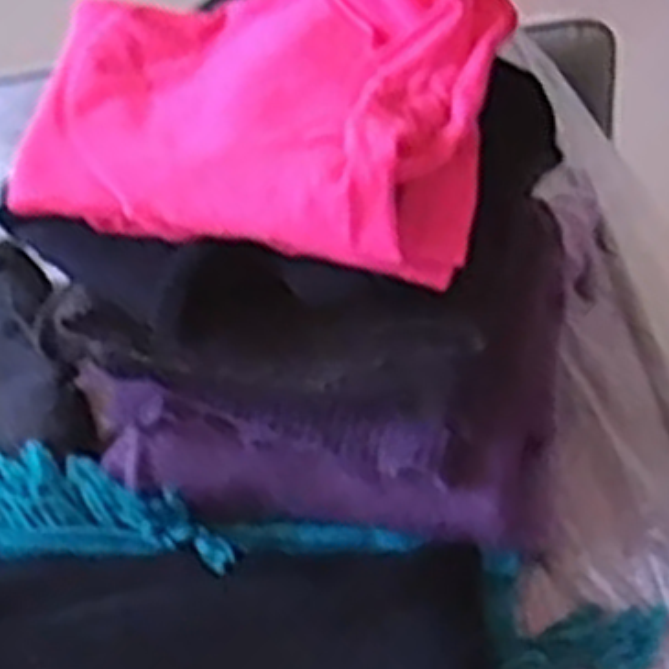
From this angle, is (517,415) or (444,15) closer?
(444,15)

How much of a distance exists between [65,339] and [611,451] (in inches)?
13.10

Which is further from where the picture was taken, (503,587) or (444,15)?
(503,587)

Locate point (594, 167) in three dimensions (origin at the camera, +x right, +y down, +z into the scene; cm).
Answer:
(19.4, -12.4, 101.9)

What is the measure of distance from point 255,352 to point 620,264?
336mm

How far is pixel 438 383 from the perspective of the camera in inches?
28.64

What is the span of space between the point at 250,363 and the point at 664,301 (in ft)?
1.186

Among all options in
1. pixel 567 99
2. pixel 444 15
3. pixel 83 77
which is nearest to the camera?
pixel 444 15

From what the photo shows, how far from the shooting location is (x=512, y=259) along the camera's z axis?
0.782 meters

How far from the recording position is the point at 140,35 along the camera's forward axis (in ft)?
2.518

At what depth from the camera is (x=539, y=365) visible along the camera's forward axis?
0.804 meters

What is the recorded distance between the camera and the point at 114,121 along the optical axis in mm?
729

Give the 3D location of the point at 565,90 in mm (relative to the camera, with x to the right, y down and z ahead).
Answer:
(186, -196, 1098)

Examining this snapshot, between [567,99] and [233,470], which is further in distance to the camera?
[567,99]

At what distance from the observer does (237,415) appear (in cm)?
76.6

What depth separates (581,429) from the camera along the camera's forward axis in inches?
33.74

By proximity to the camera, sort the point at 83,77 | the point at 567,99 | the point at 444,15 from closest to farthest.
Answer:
the point at 444,15
the point at 83,77
the point at 567,99

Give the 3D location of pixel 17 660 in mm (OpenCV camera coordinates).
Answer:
(-163, 168, 736)

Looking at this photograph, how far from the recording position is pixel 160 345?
750 mm

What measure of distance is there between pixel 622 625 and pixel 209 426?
25.6 cm

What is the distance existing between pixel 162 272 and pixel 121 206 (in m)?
0.050

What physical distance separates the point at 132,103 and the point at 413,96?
0.508ft

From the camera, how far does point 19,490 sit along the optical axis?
794 mm
